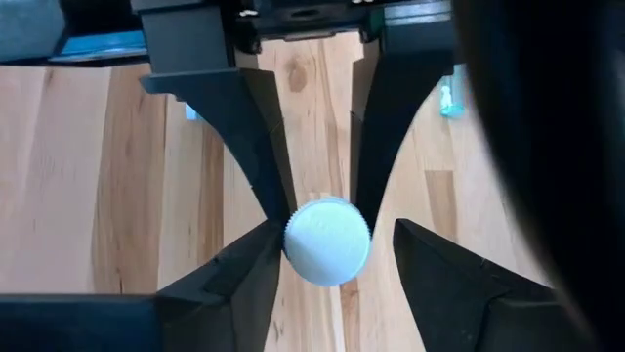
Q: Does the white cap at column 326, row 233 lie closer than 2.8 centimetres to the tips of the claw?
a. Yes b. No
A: a.
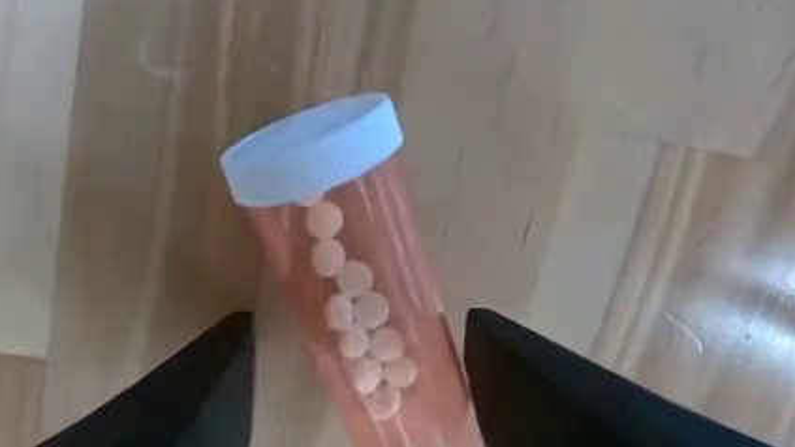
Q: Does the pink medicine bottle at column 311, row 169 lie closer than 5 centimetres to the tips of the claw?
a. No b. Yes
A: b.
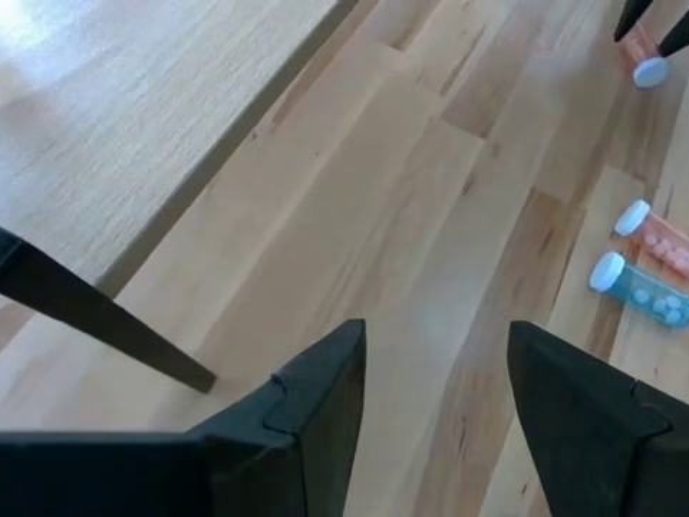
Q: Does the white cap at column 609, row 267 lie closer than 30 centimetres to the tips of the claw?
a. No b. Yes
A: b.
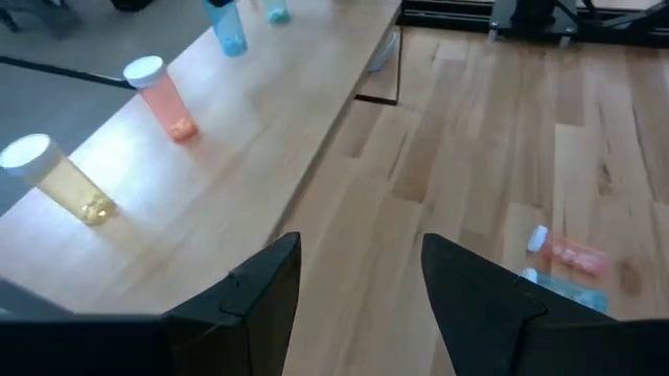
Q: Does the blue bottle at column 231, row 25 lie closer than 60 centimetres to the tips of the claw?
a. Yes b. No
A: a.
